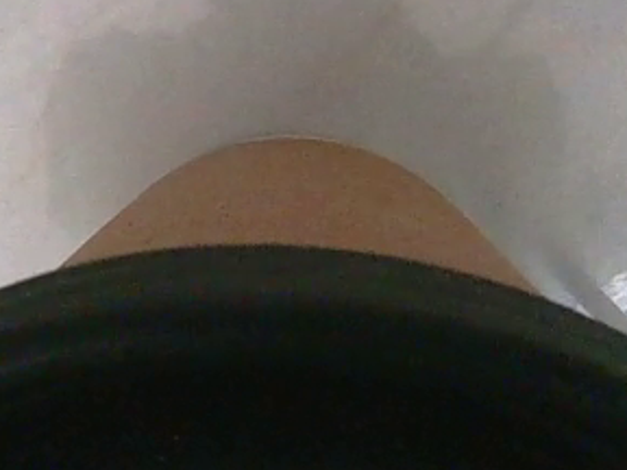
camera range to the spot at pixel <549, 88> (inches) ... 5.3
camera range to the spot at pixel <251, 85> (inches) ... 5.2
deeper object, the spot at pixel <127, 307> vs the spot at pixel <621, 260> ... spot at pixel <621, 260>
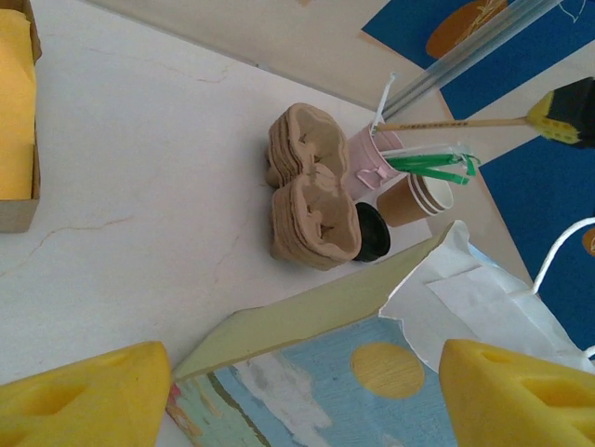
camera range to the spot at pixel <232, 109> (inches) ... 20.9
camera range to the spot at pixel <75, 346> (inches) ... 11.2
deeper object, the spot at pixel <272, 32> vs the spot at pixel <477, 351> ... spot at pixel <272, 32>
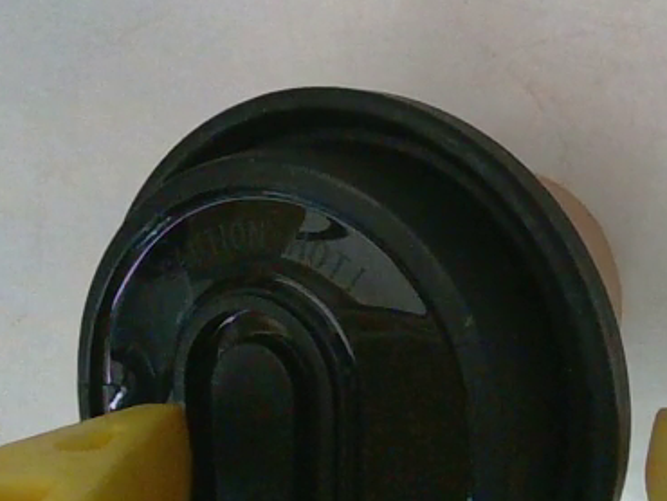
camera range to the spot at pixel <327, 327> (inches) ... 3.6
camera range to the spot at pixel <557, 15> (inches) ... 6.7
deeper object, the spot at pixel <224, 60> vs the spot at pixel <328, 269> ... spot at pixel <224, 60>
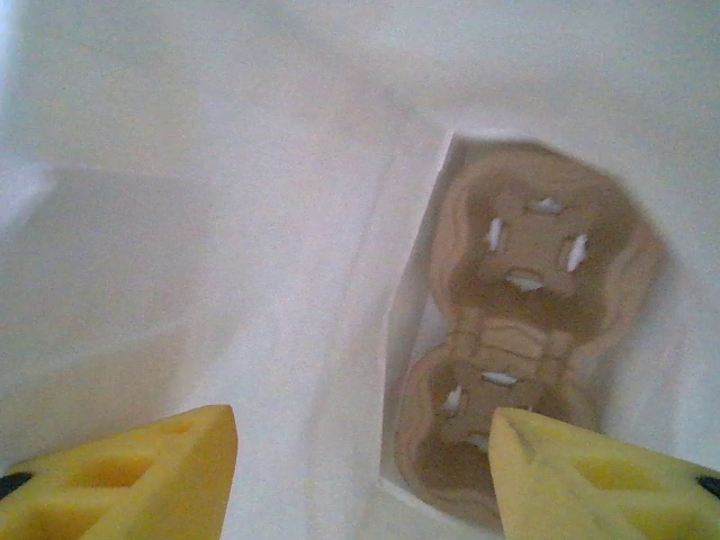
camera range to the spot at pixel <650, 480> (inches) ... 2.6
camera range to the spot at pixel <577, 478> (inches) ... 2.5
